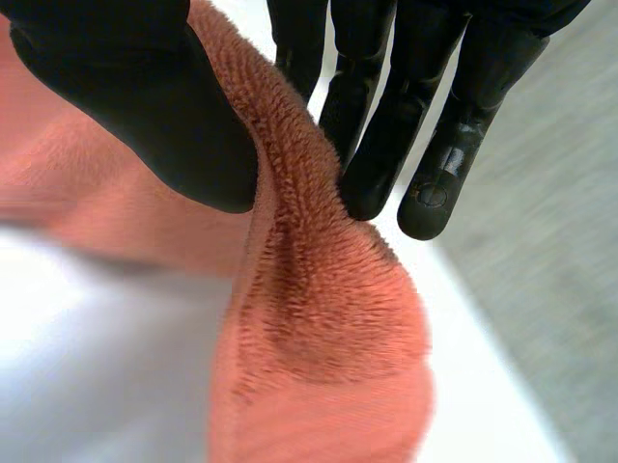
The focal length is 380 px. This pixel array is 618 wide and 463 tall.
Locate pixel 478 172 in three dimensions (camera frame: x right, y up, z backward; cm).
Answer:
(29.8, 9.7, -65.4)

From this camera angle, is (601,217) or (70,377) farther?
(601,217)

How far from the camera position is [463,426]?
0.512 metres

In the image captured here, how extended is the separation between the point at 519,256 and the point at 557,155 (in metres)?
0.169

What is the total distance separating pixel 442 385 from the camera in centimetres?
51.7

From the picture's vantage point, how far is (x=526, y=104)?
0.597 metres

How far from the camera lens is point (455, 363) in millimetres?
552

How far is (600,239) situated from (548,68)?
0.269 meters

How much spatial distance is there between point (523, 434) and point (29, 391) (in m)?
0.647

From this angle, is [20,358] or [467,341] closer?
[20,358]

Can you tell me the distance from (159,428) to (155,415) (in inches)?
0.42

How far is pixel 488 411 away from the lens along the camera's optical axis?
556mm

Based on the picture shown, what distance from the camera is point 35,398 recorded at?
0.257 m

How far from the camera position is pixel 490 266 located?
662 millimetres

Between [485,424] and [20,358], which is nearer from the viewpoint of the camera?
[20,358]

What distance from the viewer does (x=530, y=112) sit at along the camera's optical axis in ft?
1.954

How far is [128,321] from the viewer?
1.028 feet

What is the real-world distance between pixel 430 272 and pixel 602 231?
253 mm

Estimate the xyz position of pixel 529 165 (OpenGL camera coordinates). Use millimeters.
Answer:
(359, 101, -605)

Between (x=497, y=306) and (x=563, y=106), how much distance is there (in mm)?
338

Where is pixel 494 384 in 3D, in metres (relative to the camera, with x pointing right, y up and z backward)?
(0.298, -0.246, -0.595)
